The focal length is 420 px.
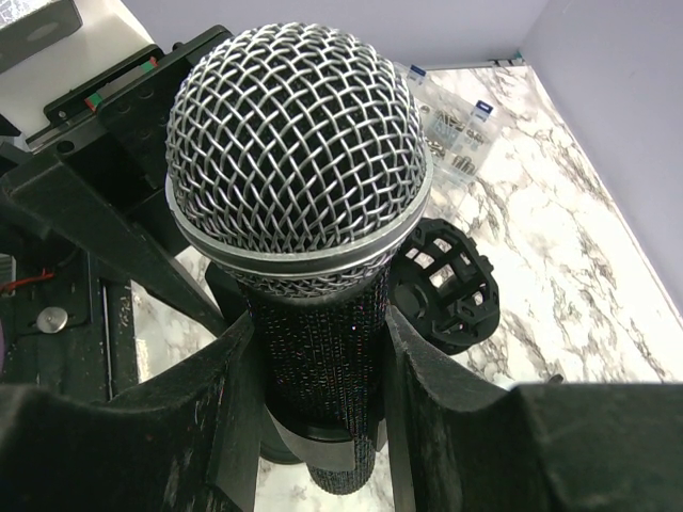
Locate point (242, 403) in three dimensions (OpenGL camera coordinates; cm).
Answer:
(-2.3, -3.2, -9.3)

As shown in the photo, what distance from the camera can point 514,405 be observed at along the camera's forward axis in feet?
0.120

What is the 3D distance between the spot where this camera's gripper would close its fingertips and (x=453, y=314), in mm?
178

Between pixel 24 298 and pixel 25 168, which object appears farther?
pixel 24 298

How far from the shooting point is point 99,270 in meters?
0.487

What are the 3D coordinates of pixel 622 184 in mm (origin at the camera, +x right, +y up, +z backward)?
(438, 117, -652)

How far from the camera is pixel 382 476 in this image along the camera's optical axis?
441mm

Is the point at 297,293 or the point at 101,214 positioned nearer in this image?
the point at 297,293

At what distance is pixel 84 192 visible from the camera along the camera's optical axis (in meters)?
0.152

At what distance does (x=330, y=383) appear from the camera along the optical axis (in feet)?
0.403

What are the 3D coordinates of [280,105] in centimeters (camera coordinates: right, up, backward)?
(-1.1, 2.7, -7.3)

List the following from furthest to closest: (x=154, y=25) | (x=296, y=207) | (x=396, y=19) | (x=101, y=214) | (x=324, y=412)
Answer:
(x=396, y=19) → (x=154, y=25) → (x=101, y=214) → (x=324, y=412) → (x=296, y=207)

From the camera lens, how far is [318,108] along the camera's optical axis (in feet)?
0.241

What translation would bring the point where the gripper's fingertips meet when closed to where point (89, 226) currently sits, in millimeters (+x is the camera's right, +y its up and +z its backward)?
(-91, 32, -9)

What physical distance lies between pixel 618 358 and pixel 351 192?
0.610 metres

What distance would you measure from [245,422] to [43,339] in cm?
45.7

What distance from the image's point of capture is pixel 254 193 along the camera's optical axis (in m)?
0.075

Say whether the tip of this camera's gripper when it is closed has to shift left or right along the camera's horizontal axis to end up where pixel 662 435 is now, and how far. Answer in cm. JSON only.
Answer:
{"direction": "right", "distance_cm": 3.0}

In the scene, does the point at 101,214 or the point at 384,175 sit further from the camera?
the point at 101,214

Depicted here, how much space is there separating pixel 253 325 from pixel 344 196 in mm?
60

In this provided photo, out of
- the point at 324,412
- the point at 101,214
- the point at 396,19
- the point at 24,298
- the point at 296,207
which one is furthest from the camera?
the point at 396,19

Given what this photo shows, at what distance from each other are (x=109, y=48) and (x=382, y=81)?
128 mm

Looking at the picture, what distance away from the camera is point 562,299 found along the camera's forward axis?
1.871ft

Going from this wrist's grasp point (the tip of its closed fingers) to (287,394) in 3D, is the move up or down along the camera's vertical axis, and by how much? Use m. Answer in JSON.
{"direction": "down", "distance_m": 0.024}

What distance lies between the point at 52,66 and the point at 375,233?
144 millimetres

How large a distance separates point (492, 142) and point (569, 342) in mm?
323

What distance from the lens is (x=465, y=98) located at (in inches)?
27.69
